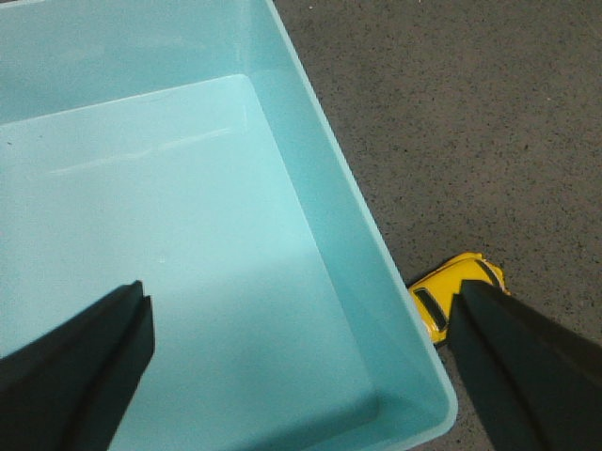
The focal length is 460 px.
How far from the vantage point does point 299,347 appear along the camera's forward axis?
30.9 centimetres

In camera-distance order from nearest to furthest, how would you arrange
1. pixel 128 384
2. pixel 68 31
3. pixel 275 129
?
1. pixel 128 384
2. pixel 68 31
3. pixel 275 129

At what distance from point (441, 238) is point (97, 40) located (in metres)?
0.294

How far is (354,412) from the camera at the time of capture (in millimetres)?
293

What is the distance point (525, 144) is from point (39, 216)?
15.50 inches

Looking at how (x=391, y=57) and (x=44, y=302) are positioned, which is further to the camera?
(x=391, y=57)

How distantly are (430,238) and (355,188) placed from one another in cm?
12.5

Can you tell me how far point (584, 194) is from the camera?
0.382 metres

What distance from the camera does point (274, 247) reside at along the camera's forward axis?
34.0 centimetres

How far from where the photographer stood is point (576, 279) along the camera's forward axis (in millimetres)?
347

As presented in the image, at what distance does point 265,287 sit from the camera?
326mm

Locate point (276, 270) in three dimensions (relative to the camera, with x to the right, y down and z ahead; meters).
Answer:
(-0.019, 0.047, 0.333)

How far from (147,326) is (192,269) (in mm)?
230

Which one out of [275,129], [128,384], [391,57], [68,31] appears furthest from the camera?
[391,57]

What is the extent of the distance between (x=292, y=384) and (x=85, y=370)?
9.34 inches

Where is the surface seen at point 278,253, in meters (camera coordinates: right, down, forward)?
(-0.017, 0.036, 0.339)

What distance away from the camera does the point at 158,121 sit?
384mm

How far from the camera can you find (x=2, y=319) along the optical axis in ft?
0.997

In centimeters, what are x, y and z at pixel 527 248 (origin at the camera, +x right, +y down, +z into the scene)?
(17.3, 3.4, 35.6)

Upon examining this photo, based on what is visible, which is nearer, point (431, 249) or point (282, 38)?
point (282, 38)

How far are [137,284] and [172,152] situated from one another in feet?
0.933

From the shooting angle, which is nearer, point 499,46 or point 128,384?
point 128,384

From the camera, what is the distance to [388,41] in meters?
0.448
